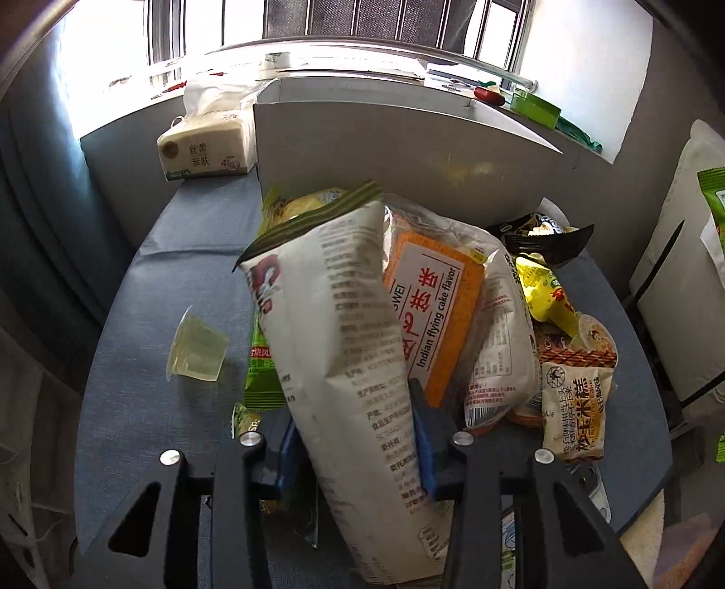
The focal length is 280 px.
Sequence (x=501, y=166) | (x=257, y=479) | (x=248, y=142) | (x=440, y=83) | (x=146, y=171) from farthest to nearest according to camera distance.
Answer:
(x=440, y=83), (x=146, y=171), (x=248, y=142), (x=501, y=166), (x=257, y=479)

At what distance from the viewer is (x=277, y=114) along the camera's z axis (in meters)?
0.160

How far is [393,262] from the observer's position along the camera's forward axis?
14.4 cm

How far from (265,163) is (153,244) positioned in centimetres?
14.0

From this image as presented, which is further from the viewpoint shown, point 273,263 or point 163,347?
point 163,347

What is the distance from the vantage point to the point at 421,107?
1.012ft

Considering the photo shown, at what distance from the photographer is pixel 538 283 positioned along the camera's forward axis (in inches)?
7.46

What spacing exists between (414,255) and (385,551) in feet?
0.451

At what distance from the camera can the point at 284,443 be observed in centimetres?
7.9

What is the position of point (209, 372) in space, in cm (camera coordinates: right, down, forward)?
(-8.6, 3.4, 14.3)

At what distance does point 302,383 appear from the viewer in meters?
0.086

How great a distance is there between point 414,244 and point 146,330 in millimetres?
195

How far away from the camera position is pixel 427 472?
2.87 inches

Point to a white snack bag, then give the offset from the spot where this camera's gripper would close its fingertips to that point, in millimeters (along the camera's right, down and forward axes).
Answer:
(344, 362), offset (-4, -20, -46)

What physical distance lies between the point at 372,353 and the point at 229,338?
0.119 metres

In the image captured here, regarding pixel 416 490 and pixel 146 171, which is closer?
pixel 416 490

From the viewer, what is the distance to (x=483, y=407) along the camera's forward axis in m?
0.127

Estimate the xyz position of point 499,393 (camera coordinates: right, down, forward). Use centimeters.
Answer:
(7.4, 4.1, 12.7)
